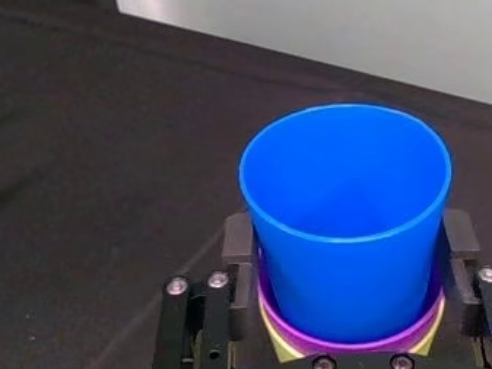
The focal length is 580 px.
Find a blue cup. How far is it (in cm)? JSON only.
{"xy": [345, 181], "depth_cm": 20.6}
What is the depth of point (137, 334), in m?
0.282
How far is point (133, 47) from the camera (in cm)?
54.4
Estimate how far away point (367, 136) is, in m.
0.195
